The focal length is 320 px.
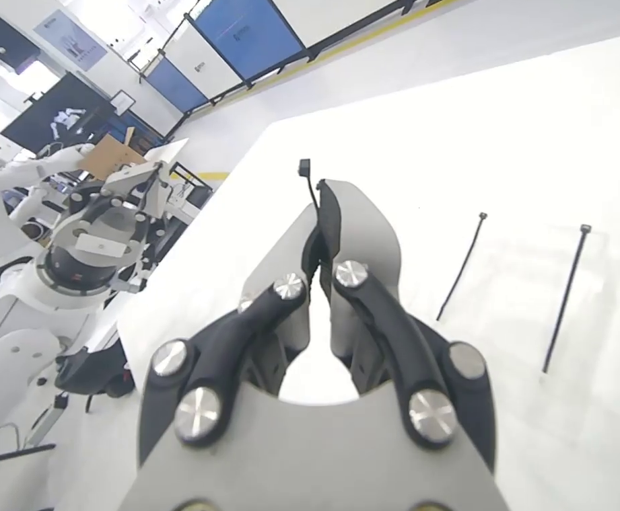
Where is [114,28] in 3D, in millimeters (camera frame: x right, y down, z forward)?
(-3228, -3769, 4616)

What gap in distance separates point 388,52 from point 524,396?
2.134 m

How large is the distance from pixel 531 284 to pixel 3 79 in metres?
6.418

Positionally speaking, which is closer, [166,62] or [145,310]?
[145,310]

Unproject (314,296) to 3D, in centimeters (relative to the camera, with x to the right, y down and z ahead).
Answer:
(0.9, 4.3, 35.8)

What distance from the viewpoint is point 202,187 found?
2.560 m

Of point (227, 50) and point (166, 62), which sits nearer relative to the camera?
point (227, 50)

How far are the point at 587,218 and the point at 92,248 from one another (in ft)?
1.399

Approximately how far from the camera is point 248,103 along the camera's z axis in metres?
3.118

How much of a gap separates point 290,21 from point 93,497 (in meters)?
3.507

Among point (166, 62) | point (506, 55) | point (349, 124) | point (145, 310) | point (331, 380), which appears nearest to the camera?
point (331, 380)

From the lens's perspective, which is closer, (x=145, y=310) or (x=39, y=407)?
(x=145, y=310)

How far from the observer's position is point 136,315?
0.643 metres

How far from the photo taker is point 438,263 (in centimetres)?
27.5

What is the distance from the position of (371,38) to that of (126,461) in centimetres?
298.5

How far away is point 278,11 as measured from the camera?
2.405m

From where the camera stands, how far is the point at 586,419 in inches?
6.85

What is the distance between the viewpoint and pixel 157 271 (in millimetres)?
696

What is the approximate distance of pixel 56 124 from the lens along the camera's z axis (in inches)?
161.05

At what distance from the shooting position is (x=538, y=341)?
0.666ft

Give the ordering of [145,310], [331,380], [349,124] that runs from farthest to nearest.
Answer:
[145,310] > [349,124] > [331,380]

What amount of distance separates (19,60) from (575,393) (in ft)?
20.691

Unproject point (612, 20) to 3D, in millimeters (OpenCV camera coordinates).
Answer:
(1091, -839, 899)
